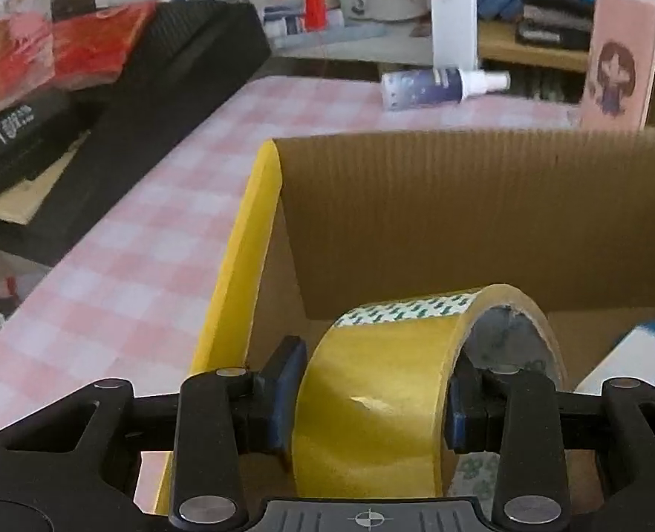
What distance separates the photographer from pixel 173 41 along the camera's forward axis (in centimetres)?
53.5

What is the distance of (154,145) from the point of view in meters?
0.474

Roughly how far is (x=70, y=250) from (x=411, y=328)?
36.1 cm

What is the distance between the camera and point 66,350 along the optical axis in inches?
12.50

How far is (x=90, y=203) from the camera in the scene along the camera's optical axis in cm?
42.0

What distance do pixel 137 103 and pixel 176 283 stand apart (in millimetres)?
217

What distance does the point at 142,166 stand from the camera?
0.464 m

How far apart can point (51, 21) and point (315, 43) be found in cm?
35.0

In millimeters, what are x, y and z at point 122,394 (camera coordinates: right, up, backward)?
(-37, -24, -94)

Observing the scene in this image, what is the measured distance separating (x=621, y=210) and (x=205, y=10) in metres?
0.507

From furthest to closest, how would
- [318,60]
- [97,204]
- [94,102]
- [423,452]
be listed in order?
[318,60], [94,102], [97,204], [423,452]

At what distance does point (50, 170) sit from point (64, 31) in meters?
0.256

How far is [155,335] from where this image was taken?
1.049ft

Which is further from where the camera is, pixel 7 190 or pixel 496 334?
pixel 7 190

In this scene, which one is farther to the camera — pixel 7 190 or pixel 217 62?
pixel 217 62

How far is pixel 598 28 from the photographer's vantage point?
26.6 centimetres

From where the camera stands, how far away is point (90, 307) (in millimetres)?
342

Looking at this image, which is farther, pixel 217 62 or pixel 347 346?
pixel 217 62

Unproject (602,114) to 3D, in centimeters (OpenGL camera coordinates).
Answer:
(16.0, 8.6, -28.6)

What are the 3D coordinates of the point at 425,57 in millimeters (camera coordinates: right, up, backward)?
(104, 225, -566)

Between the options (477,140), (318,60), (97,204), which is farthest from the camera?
(318,60)

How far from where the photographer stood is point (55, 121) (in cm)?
44.6

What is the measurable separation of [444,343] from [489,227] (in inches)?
6.07
